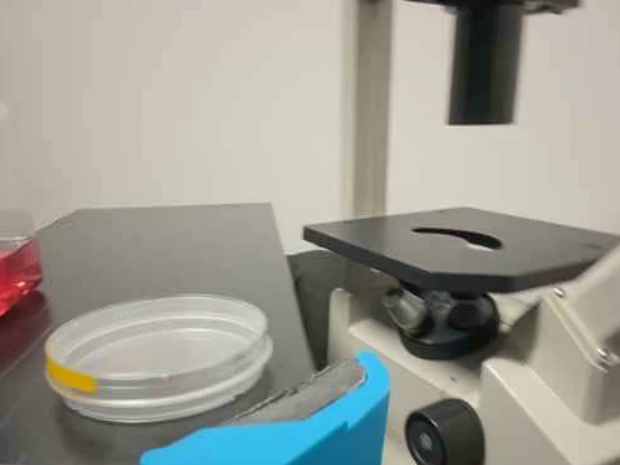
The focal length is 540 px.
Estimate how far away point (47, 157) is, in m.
1.053
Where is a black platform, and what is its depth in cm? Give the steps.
Position in the image: (464, 249)
Edges: (319, 245), (602, 253)
Span in pixels = sqrt((602 - 319)^2 + (253 - 245)^2) = 283 px
Real span ≈ 18.8 cm
Depth = focal length * real span / span in pixels = 540 * 18.8 / 283 = 35.9 cm
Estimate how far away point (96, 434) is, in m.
0.199
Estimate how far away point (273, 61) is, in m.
1.035
